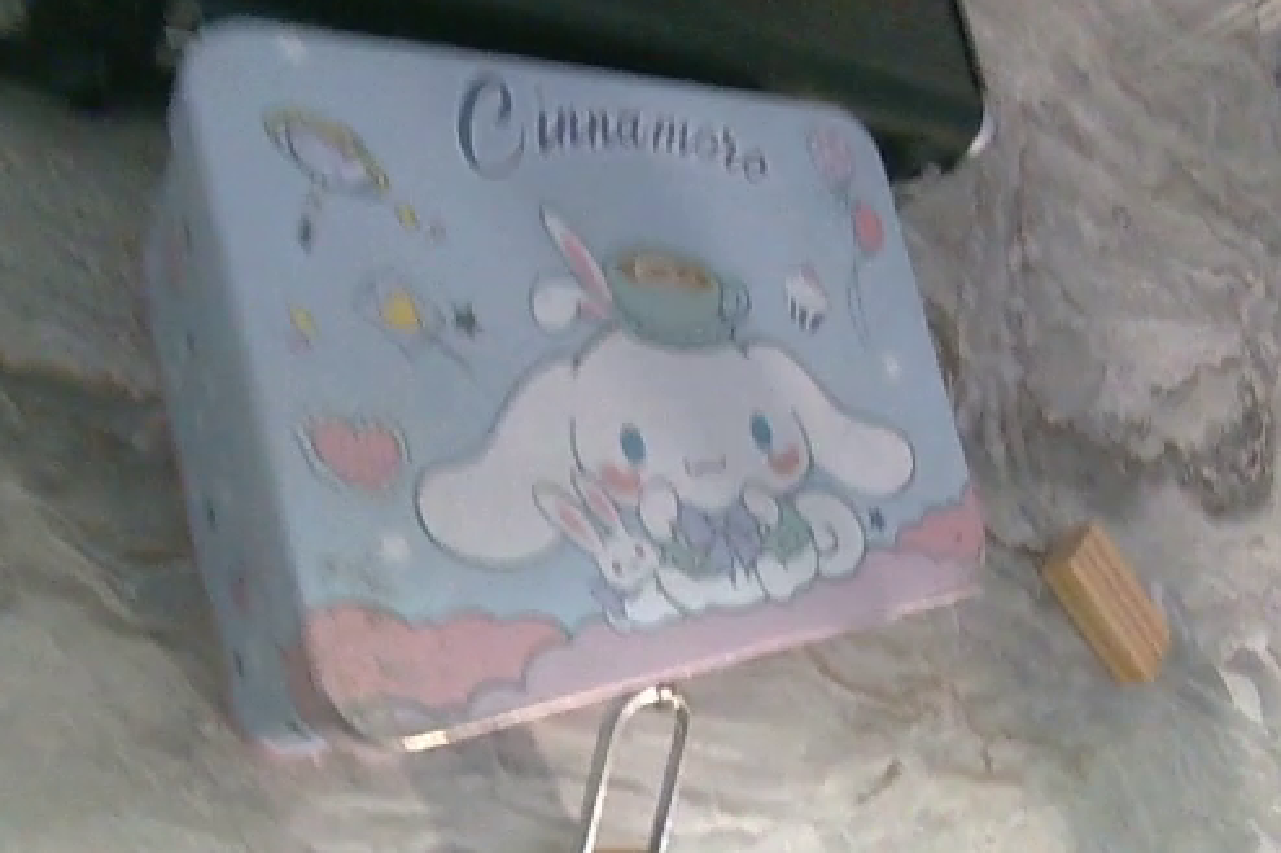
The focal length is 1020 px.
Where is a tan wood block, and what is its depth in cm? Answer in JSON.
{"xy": [1105, 602], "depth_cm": 38.7}
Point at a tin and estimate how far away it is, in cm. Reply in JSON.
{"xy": [571, 377], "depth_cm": 19.8}
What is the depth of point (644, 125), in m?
0.22
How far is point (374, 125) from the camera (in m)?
0.18
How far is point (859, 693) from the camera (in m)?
0.33
